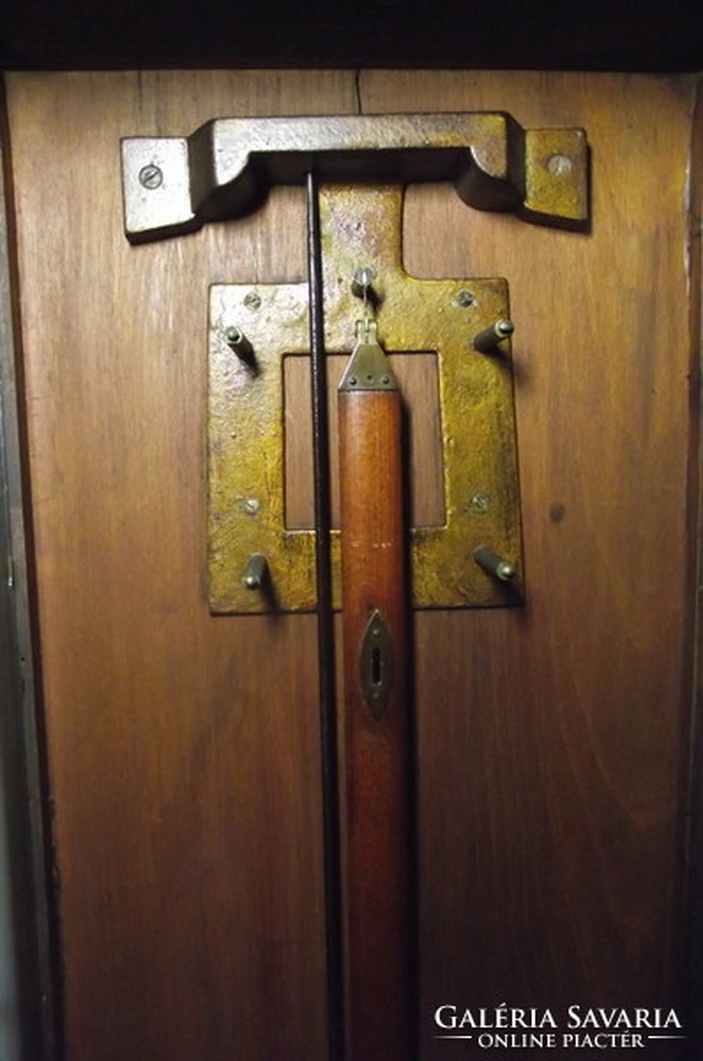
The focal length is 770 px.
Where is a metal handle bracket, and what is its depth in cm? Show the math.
Pixel: (348, 158)
Opposite edges: (126, 172), (585, 158)
Span in the image = √((585 − 126)² + (172 − 158)²) = 459 px
Physical span ≈ 18.7 cm
Distance from the camera = focal length × physical span / span in the image = 770 × 18.7 / 459 = 31.4 cm
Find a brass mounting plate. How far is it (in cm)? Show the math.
Pixel: (400, 331)
Opposite edges: (340, 603), (364, 186)
Span in the image = √((364 − 340)² + (603 − 186)²) = 418 px
Physical span ≈ 17.7 cm
Distance from the camera = focal length × physical span / span in the image = 770 × 17.7 / 418 = 32.6 cm
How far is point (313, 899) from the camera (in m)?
0.34
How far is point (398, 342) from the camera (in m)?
0.33
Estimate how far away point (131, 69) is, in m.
0.32
